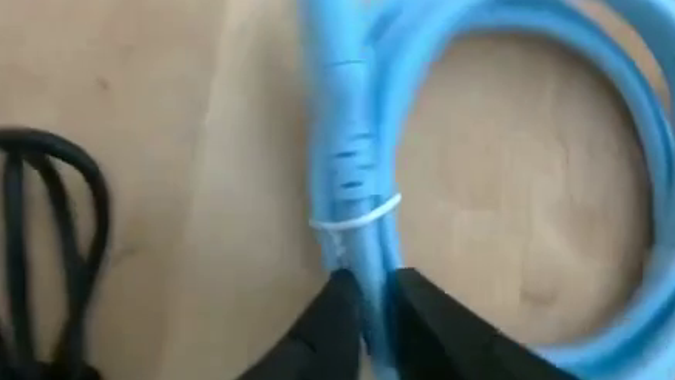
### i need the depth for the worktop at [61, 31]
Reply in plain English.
The distance from the camera to the worktop at [61, 31] is 102 millimetres.

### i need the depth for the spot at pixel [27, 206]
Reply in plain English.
The distance from the camera to the spot at pixel [27, 206] is 96 millimetres.

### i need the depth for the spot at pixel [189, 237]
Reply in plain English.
The distance from the camera to the spot at pixel [189, 237] is 108 millimetres.

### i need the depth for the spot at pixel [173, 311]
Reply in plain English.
The distance from the camera to the spot at pixel [173, 311] is 105 millimetres.

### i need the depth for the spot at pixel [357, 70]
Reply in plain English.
The distance from the camera to the spot at pixel [357, 70] is 101 millimetres.

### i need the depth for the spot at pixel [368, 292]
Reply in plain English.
The distance from the camera to the spot at pixel [368, 292] is 101 millimetres.

